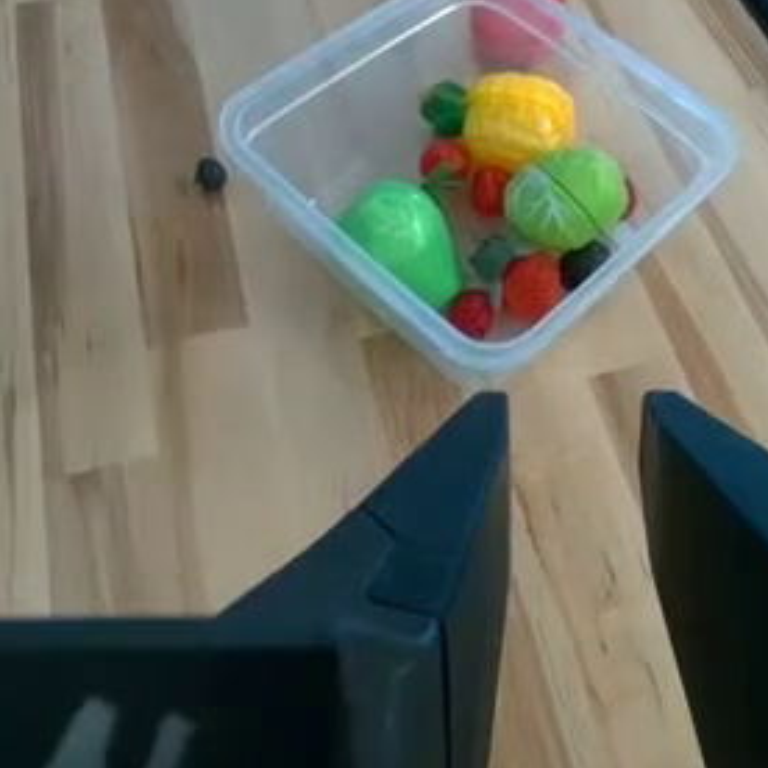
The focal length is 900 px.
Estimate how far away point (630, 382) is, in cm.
40.4
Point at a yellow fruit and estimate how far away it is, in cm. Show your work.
Position in the image: (518, 104)
Endpoints: (466, 122), (574, 122)
Apparent size = 574 - 466 = 108 px
Actual size ≈ 5.0 cm
Distance from the camera = focal length * actual size / apparent size = 900 * 5.0 / 108 = 41.7 cm
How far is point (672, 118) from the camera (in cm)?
40.6
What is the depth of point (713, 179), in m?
0.382
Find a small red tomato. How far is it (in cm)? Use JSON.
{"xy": [488, 179], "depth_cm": 41.8}
